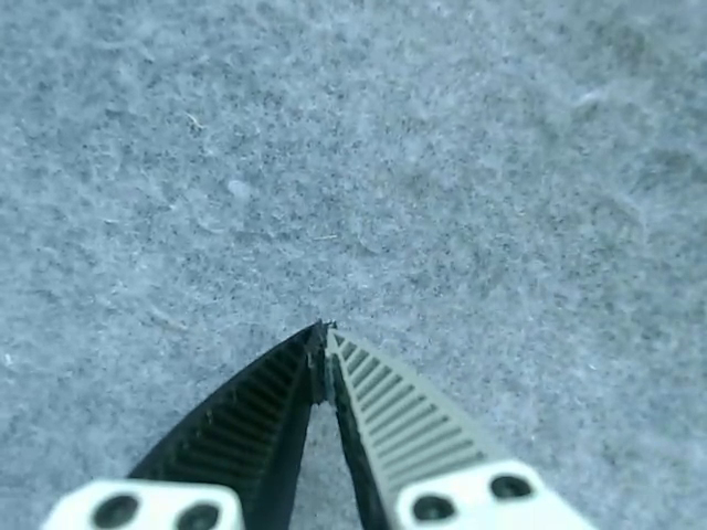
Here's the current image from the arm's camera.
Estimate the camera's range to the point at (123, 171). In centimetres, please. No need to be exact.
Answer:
13 centimetres
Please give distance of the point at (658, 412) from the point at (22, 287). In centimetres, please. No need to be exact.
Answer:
18 centimetres
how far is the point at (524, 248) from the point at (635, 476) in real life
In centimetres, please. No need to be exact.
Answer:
8 centimetres
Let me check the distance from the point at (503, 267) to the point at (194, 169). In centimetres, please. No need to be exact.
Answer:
8 centimetres
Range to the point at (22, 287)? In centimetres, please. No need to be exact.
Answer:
13 centimetres
